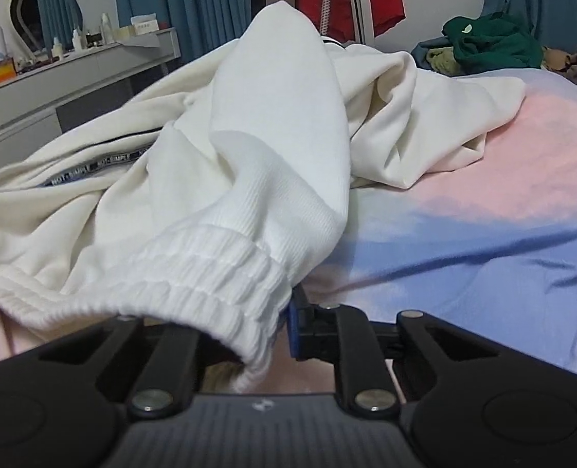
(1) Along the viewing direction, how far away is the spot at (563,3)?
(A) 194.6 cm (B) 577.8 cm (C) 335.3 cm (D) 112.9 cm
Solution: D
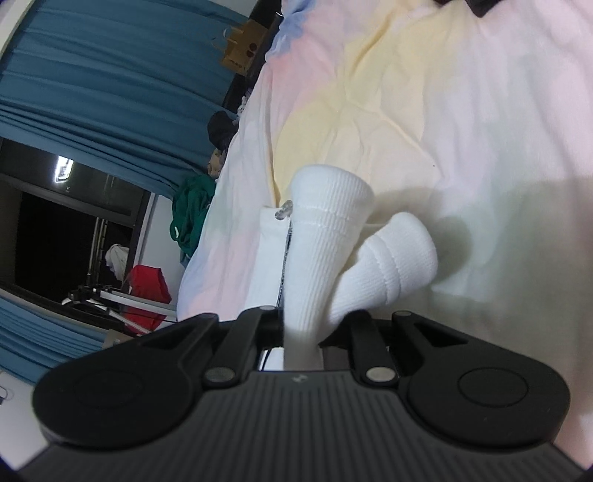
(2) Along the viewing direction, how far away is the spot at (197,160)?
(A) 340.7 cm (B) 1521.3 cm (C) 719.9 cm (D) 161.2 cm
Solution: D
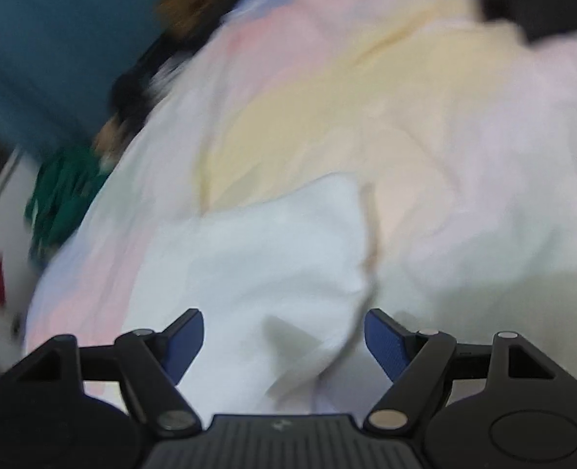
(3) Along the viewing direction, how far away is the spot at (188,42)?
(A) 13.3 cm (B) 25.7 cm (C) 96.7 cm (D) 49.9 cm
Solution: C
